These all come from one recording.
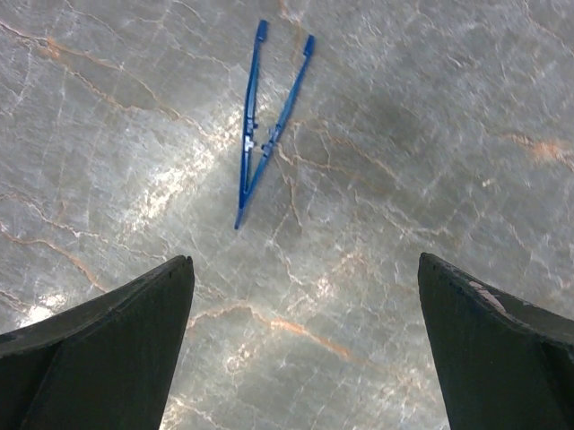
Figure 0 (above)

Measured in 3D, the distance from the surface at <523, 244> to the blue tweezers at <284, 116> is one hundred fifty-eight millimetres.
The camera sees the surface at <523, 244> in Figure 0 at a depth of two hundred twenty-one millimetres.
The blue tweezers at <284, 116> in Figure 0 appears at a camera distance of two hundred four millimetres.
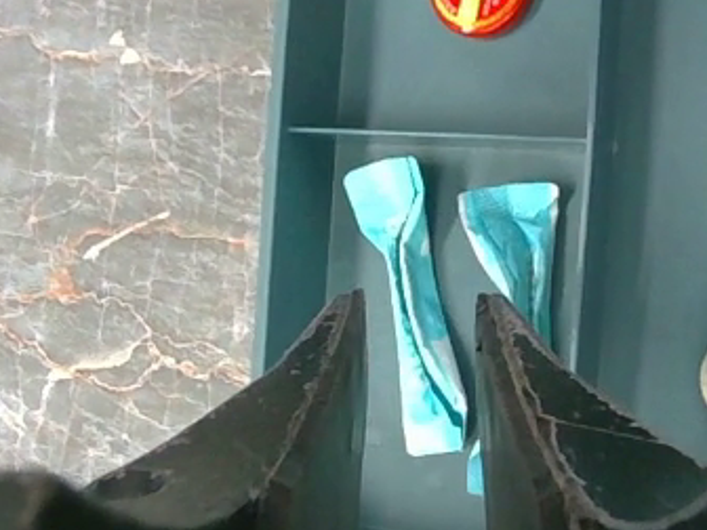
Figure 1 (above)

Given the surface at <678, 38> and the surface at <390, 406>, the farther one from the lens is the surface at <390, 406>.
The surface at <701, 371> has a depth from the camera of two hundred four millimetres.
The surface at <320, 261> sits two hundred forty-one millimetres from the camera.
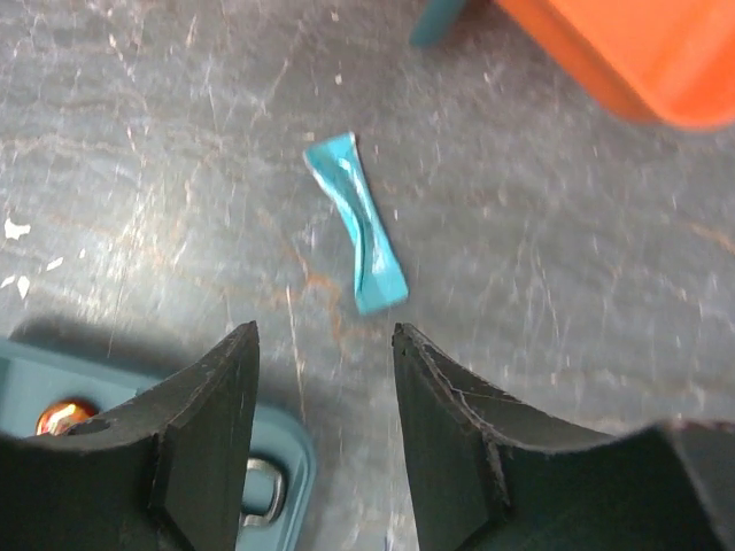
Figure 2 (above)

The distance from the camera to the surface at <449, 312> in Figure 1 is two hundred thirty-one millimetres.
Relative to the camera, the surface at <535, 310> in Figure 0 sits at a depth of eighty-eight millimetres.
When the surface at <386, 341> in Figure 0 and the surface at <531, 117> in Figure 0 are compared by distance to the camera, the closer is the surface at <531, 117> in Figure 0.
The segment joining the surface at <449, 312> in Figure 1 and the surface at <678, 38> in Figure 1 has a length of eighty-seven millimetres.
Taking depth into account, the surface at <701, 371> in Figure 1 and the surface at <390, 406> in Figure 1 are eighty millimetres apart.
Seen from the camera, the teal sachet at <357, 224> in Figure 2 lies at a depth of two hundred ten millimetres.
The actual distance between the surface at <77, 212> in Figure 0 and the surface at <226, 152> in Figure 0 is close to ninety millimetres.
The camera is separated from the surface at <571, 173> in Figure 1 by two hundred eighteen millimetres.
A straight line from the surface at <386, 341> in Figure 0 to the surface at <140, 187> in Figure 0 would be one hundred seventy-one millimetres long.
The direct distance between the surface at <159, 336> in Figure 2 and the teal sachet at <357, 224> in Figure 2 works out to one hundred one millimetres.
